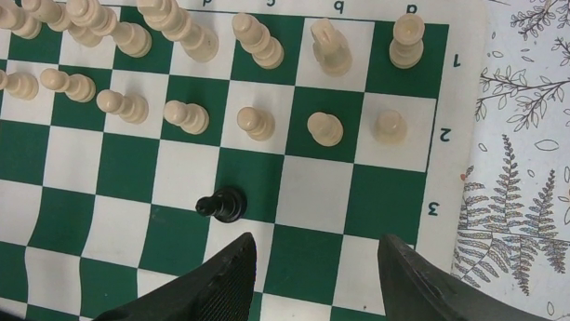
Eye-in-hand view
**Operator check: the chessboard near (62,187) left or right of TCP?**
Left.

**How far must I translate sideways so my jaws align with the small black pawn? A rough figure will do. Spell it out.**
Two inches to the left.

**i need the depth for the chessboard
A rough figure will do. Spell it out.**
Nine inches.

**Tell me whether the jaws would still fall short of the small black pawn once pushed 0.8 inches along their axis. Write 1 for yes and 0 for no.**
1

